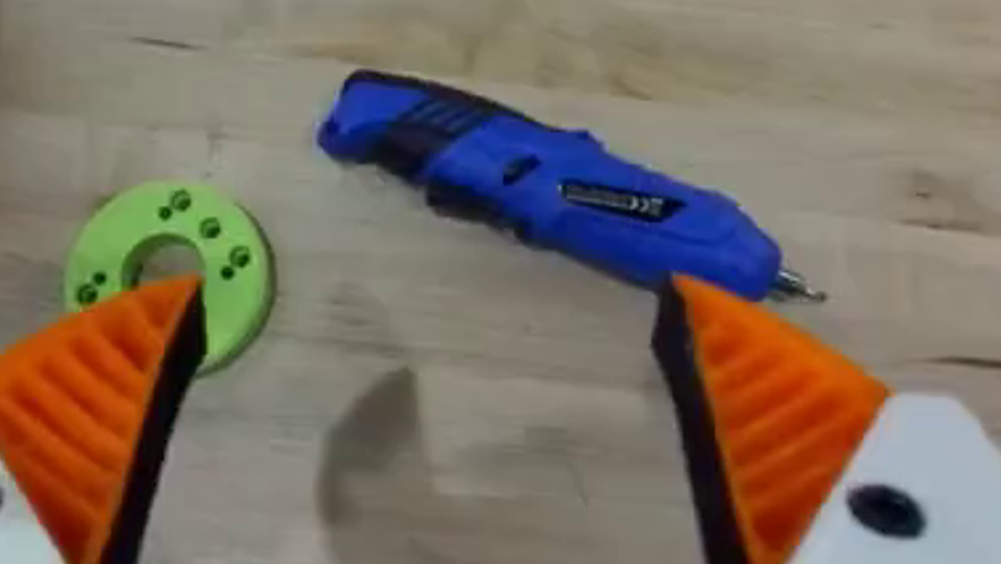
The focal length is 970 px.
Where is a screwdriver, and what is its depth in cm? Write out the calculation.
Pixel: (552, 197)
Edge pixels: (333, 102), (795, 280)
Span in pixels = sqrt((795 - 333)^2 + (280 - 102)^2) = 495 px
Real span ≈ 21.6 cm
Distance = focal length * real span / span in pixels = 970 * 21.6 / 495 = 42.3 cm
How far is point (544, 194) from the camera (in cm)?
40.2
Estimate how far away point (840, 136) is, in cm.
44.4
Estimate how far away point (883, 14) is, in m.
0.46
